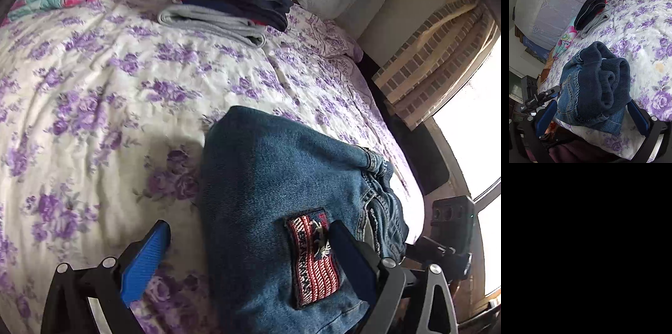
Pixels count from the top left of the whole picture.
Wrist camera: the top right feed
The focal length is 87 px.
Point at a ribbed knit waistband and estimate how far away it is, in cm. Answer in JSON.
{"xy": [605, 78], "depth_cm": 9.9}
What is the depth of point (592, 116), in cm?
10.1
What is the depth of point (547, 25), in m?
0.93
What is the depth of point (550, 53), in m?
1.19
